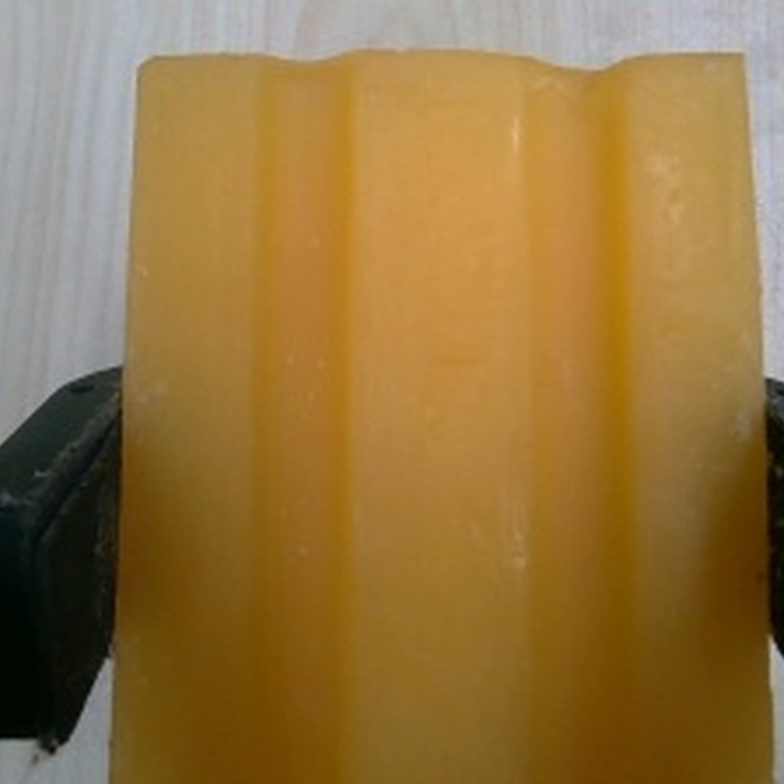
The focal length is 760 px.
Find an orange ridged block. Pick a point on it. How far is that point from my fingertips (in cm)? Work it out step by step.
Where the fingertips would meet: at (422, 414), depth ≈ 11.4 cm
Orange ridged block: at (442, 516), depth ≈ 7.5 cm
Forward = object depth − fingertip depth = 7.5 − 11.4 = -3.9 cm
Right of the fingertips ≈ -0.1 cm
Down from the fingertips ≈ 0.7 cm
Distance = √(forward² + right² + down²) = √((-3.9)² + (-0.1)² + 0.7²) = 4.0 cm
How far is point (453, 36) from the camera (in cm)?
17.7
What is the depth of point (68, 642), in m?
0.072
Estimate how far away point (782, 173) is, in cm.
17.0
